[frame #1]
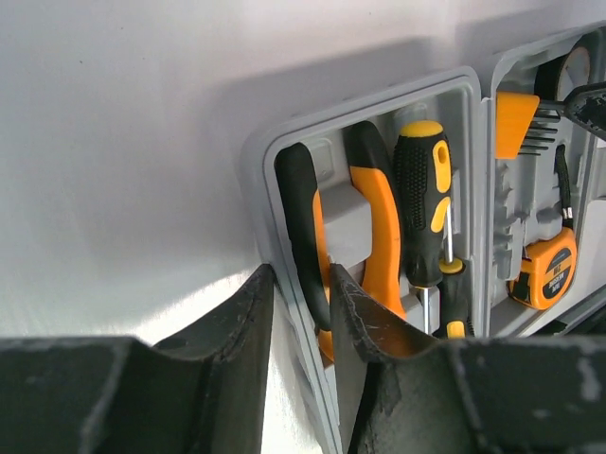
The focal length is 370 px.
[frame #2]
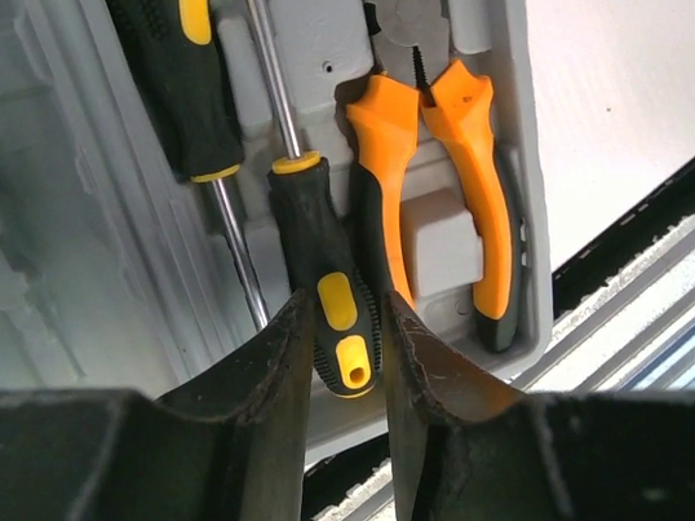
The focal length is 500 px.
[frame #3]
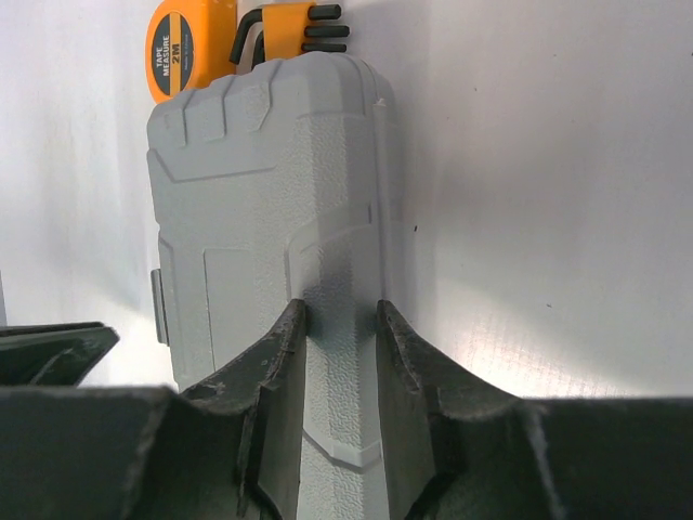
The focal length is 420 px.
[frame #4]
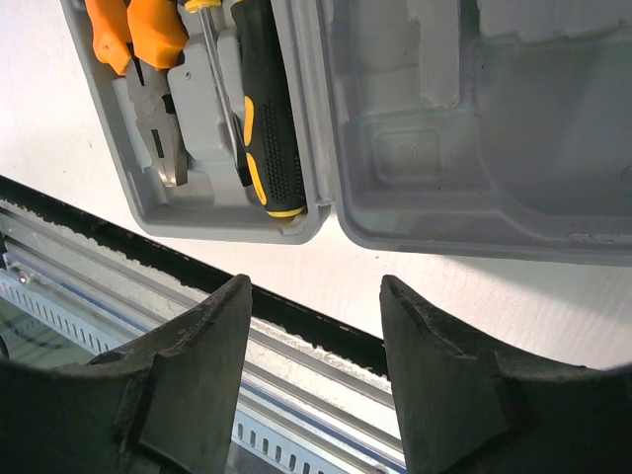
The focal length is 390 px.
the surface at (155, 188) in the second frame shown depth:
5.3 inches
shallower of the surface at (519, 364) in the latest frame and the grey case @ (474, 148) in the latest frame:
the surface at (519, 364) in the latest frame
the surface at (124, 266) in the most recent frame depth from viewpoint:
11.0 inches
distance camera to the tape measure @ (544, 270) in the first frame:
10.3 inches
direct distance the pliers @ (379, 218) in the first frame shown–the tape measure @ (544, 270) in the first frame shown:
6.8 inches
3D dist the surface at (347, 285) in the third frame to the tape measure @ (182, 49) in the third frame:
6.5 inches
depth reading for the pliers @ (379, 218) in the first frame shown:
6.4 inches
